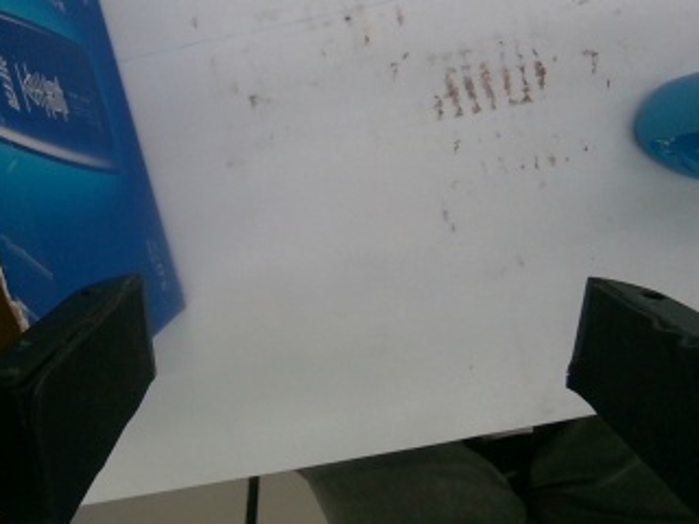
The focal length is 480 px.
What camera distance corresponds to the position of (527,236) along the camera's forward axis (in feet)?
1.069

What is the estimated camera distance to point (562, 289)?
33.5cm

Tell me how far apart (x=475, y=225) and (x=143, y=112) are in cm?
22.8

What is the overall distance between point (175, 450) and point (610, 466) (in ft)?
1.409

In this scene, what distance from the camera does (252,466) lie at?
34.2 cm

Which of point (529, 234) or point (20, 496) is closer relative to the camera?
point (20, 496)

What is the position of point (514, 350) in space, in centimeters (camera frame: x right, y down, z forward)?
(11.4, 6.2, 34.0)

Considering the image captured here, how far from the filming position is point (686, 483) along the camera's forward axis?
76mm

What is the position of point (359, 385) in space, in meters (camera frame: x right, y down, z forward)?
(0.006, 0.087, 0.336)

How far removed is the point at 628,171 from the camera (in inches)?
12.71

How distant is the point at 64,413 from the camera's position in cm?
6.5

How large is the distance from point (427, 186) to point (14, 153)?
230 millimetres

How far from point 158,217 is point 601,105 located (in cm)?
29.3

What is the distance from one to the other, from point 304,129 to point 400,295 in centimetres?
12.7

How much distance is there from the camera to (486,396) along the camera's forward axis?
0.345 m

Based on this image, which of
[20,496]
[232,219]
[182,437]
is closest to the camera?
[20,496]

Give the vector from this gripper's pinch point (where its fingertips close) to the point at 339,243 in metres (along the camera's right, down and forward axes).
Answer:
(-0.008, -0.020, 0.203)

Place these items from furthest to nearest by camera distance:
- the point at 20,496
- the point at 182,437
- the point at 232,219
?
the point at 182,437
the point at 232,219
the point at 20,496

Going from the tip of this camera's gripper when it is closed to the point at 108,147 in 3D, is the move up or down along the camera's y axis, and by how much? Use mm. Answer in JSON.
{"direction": "up", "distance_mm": 69}

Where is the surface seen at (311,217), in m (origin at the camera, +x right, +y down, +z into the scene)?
(-0.026, -0.029, 0.312)

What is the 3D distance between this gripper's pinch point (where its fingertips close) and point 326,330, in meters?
0.218

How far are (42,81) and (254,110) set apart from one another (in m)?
0.129

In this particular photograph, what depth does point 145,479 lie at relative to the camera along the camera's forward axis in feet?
1.106

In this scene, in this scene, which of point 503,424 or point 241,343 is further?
point 503,424

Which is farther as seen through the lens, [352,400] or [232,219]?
[352,400]

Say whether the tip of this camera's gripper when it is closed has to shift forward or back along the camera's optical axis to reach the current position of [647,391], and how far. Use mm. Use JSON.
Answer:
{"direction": "back", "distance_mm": 32}

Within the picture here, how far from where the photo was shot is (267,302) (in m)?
0.320
